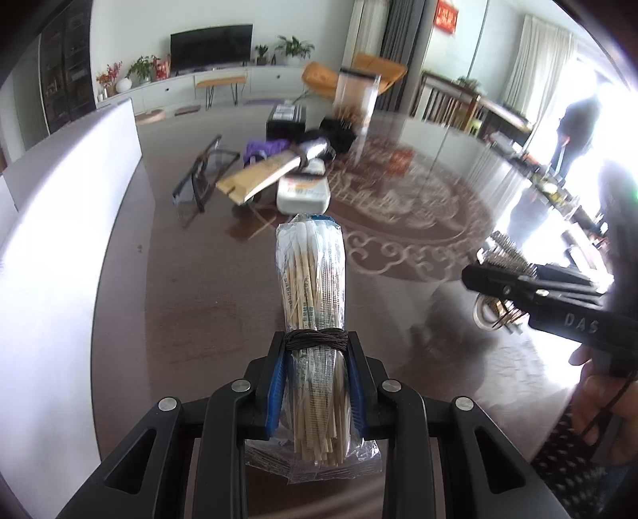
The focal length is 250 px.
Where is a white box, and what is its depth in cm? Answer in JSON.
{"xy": [303, 196], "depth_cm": 21.4}
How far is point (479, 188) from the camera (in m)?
0.351
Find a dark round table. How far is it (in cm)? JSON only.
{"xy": [191, 280], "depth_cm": 16.8}
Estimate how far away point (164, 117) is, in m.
1.746
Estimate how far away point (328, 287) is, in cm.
11.7
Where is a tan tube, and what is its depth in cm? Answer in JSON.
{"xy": [259, 180], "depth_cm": 20.2}
